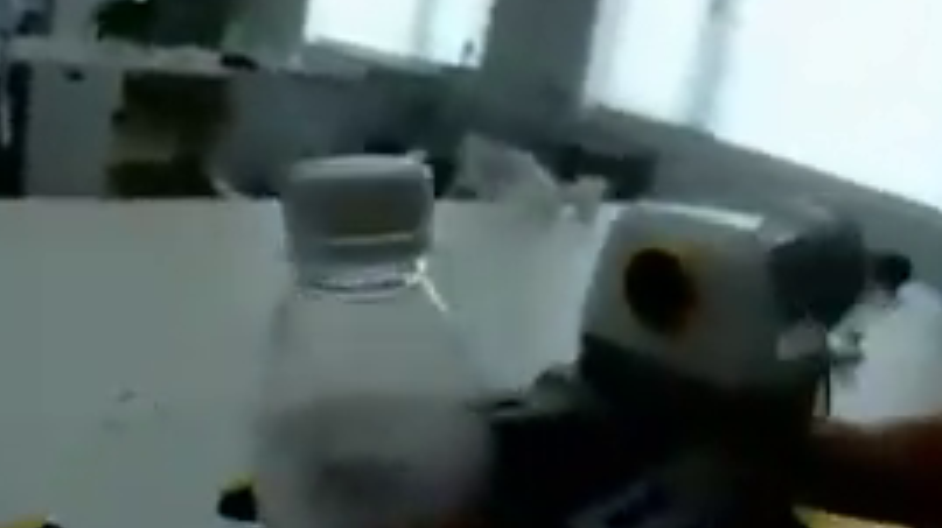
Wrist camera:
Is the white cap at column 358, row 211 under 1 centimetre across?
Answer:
no
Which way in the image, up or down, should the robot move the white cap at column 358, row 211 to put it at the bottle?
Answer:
down
